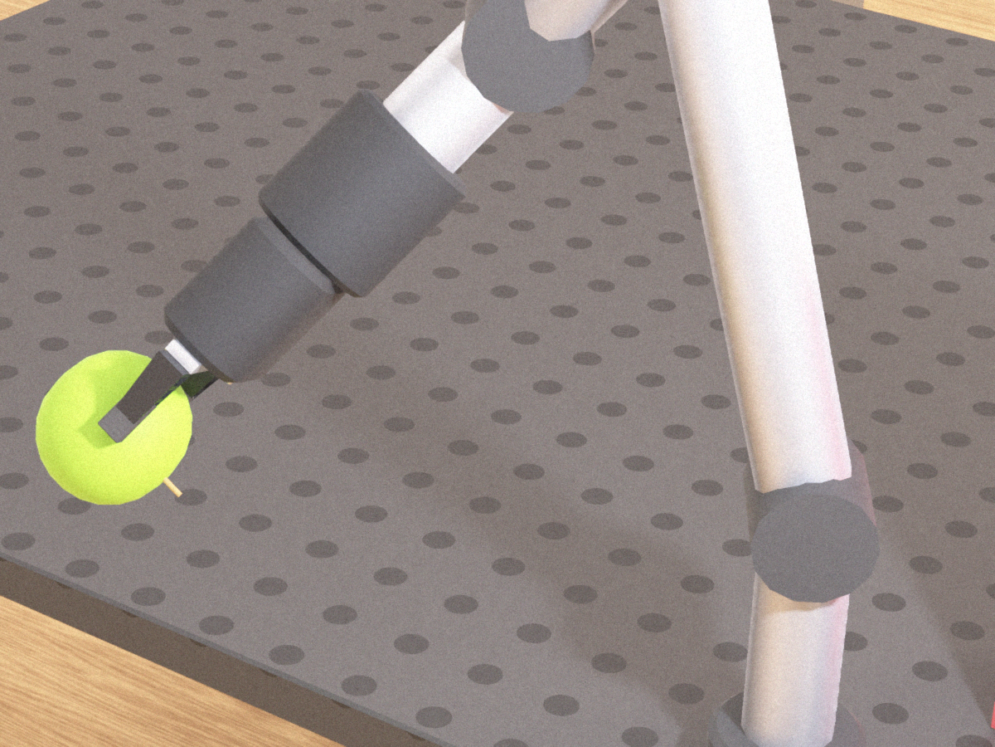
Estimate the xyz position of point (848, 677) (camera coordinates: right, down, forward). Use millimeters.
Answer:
(180, 156, 1375)

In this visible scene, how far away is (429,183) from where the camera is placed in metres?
1.166

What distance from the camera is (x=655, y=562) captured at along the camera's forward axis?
4.807ft

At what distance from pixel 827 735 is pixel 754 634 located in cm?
6.4

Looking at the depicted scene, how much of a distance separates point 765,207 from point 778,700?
0.252 metres

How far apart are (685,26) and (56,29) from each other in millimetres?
1129

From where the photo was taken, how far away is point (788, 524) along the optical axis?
1.186 m

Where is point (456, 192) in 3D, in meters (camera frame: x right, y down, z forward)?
(-0.018, -0.080, 1.178)

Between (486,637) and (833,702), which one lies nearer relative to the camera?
(833,702)

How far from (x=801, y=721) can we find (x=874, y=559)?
0.328ft

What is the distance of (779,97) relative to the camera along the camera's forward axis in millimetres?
1113

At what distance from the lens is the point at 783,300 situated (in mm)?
1145

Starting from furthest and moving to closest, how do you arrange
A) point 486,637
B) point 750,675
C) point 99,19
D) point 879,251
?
point 99,19
point 879,251
point 486,637
point 750,675

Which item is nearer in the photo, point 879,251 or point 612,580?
point 612,580

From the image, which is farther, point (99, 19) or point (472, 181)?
point (99, 19)

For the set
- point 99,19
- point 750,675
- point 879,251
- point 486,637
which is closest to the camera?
point 750,675

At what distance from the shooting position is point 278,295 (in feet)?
3.786

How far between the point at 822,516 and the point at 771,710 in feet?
0.378

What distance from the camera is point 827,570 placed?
1.197m

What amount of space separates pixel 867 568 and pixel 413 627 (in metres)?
0.297

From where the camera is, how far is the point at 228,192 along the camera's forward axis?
6.127ft

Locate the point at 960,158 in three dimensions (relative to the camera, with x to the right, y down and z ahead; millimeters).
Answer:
(339, -157, 1962)

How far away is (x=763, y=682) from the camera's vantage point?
124.5 centimetres
